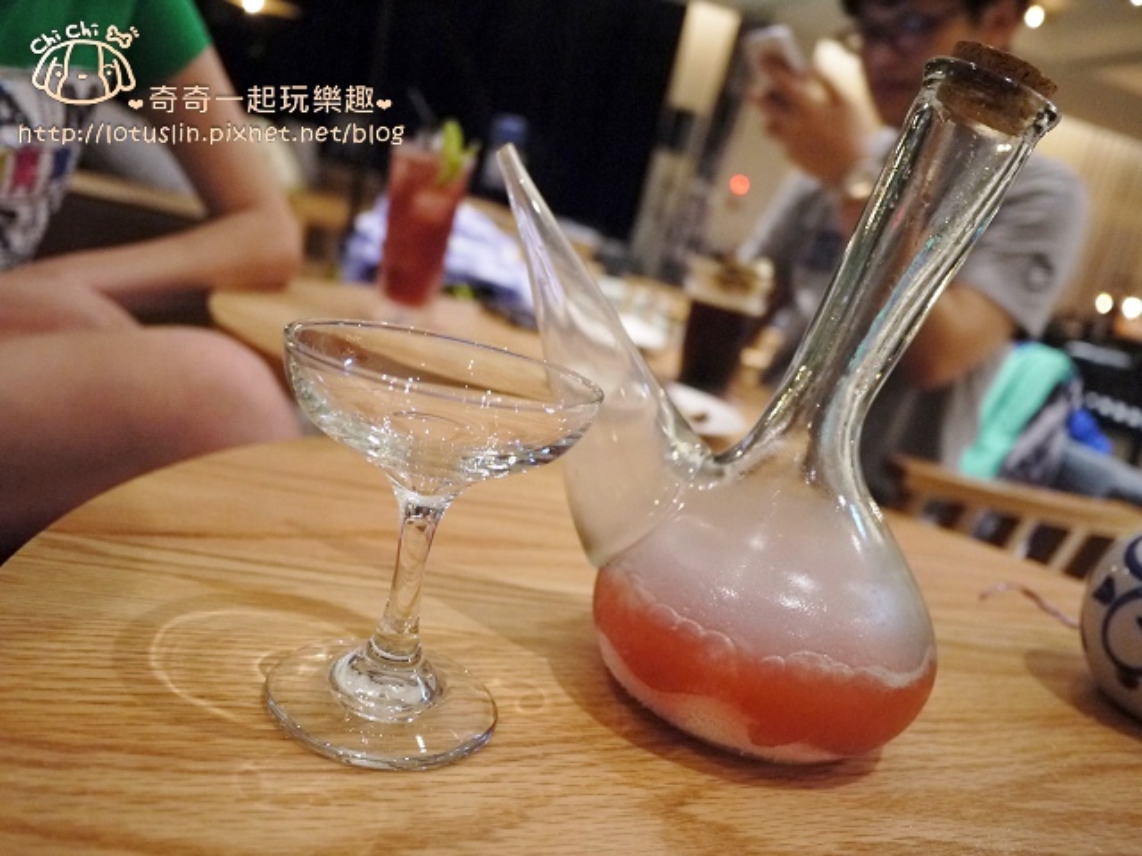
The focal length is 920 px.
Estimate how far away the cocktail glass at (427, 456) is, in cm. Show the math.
Edge pixels: (427, 331), (427, 769)
True size ≈ 13.3 cm
Apparent size = 769 - 331 = 438 px
Distance from the camera = focal length × true size / apparent size = 920 × 13.3 / 438 = 27.9 cm
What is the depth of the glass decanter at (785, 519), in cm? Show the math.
Edge pixels: (923, 71), (923, 704)
True size ≈ 20.3 cm
Apparent size = 704 - 71 = 633 px
Distance from the camera = focal length × true size / apparent size = 920 × 20.3 / 633 = 29.5 cm
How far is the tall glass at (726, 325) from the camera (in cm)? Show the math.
Edge pixels: (731, 258), (719, 396)
True size ≈ 15.2 cm
Apparent size = √((731 - 719)² + (396 - 258)²) = 139 px
Distance from the camera = focal length × true size / apparent size = 920 × 15.2 / 139 = 100.6 cm
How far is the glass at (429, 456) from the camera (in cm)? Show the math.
Edge pixels: (421, 330), (421, 769)
True size ≈ 13.3 cm
Apparent size = 769 - 330 = 439 px
Distance from the camera = focal length × true size / apparent size = 920 × 13.3 / 439 = 27.9 cm
